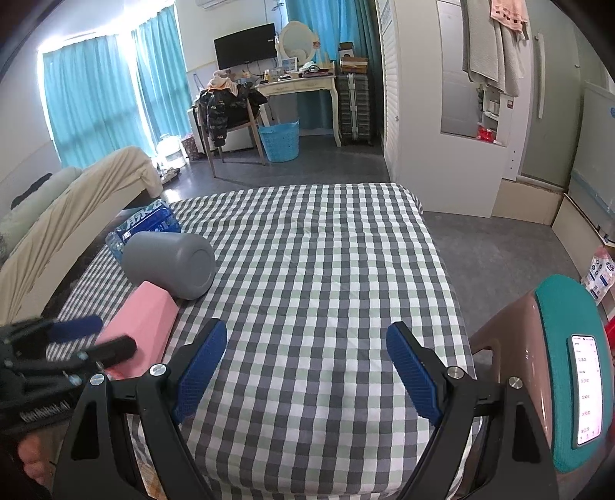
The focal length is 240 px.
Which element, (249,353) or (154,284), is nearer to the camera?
(249,353)

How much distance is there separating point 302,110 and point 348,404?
8.847ft

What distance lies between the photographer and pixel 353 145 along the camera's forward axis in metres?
2.08

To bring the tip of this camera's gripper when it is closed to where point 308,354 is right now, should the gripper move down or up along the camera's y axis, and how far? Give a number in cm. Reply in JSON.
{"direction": "down", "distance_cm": 4.2}

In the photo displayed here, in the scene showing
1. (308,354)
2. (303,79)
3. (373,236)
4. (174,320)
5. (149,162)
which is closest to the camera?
(308,354)

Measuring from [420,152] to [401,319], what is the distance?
3.404ft

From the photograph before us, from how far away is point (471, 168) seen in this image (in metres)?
0.92

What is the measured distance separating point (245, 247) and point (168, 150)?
9.525 feet

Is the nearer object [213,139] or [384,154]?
[213,139]

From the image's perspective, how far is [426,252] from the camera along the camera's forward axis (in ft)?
0.82

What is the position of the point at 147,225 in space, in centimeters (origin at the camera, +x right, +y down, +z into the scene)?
(-22.4, -4.7, 27.5)

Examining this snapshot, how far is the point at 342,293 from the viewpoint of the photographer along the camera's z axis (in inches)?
8.88

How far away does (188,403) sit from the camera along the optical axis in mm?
64

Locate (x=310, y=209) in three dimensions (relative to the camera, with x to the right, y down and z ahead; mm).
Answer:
(4, -71, 334)

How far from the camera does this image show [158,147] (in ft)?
7.40

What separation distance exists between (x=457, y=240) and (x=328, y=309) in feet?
3.53

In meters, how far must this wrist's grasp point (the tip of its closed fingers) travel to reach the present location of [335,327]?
0.08

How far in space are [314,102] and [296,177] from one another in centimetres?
115.9

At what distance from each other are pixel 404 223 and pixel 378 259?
3.07 inches

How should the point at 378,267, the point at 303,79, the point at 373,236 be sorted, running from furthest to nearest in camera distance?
1. the point at 303,79
2. the point at 373,236
3. the point at 378,267

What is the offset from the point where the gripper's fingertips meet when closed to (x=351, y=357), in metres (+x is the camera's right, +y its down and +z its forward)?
(0.034, 0.043, 0.048)

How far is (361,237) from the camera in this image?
0.919 feet

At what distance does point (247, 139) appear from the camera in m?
2.28

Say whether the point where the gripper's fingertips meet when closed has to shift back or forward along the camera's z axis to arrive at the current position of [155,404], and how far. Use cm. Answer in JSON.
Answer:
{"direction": "back", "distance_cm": 7.9}

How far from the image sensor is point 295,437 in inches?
5.28

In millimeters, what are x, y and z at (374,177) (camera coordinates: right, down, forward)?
(461, -561, 1537)

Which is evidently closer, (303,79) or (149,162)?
(149,162)
